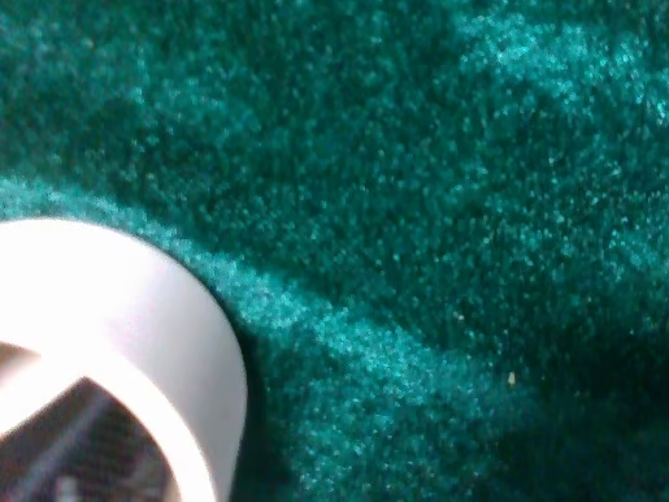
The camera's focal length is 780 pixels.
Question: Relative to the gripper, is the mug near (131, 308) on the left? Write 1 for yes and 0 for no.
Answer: 1

